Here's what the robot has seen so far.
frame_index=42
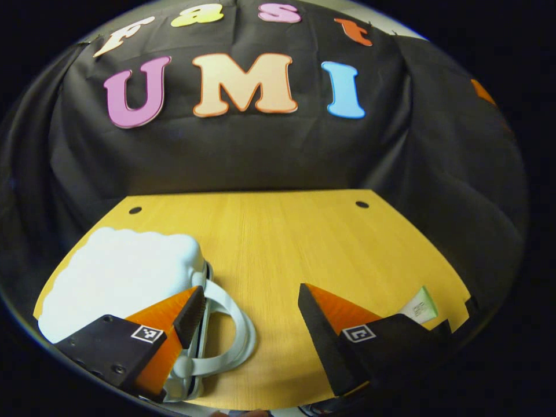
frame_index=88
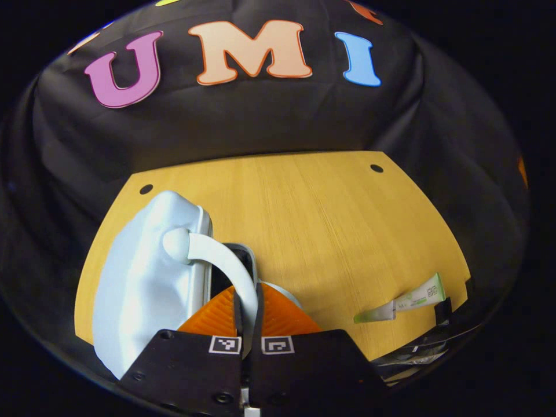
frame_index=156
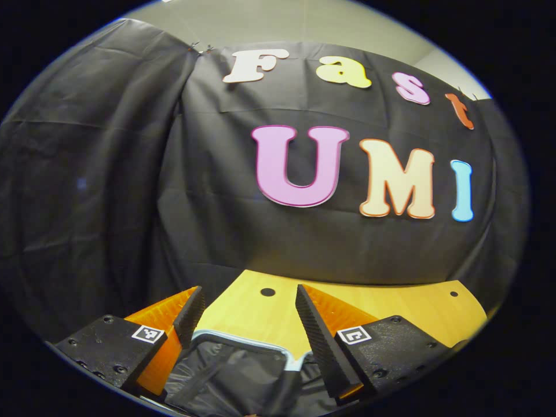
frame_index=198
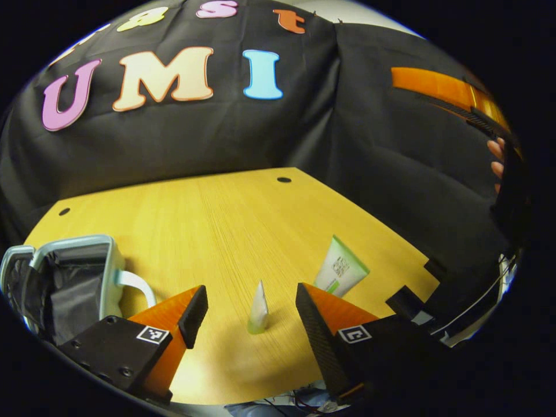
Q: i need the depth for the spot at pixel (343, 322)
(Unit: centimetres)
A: 8.1 cm
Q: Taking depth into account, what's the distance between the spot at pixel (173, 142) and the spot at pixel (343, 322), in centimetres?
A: 68.3 cm
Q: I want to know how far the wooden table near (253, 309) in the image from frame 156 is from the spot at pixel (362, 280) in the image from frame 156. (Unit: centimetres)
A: 44.2 cm
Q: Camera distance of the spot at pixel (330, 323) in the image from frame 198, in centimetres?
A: 8.2 cm
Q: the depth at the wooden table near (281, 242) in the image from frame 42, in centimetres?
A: 44.0 cm
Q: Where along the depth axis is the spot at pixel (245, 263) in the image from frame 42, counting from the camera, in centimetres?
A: 37.3 cm
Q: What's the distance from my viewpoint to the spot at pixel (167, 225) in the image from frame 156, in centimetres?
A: 68.7 cm
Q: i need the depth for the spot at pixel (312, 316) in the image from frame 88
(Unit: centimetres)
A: 28.5 cm
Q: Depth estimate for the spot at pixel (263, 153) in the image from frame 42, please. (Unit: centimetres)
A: 61.7 cm
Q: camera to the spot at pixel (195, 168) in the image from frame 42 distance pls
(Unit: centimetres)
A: 60.9 cm
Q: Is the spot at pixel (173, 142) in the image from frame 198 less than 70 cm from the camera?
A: yes
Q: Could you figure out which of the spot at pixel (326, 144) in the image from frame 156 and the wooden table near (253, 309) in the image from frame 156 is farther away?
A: the spot at pixel (326, 144) in the image from frame 156
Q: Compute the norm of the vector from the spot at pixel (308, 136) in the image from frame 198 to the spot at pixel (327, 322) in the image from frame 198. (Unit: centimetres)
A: 82.4 cm
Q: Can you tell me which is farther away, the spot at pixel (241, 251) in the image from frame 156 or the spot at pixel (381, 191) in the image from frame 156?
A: the spot at pixel (241, 251) in the image from frame 156
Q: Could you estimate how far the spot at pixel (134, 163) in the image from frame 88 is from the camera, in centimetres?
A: 55.2 cm
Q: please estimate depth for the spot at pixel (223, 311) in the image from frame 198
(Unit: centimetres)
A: 21.1 cm
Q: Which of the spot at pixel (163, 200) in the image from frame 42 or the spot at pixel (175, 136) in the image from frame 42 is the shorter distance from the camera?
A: the spot at pixel (175, 136) in the image from frame 42
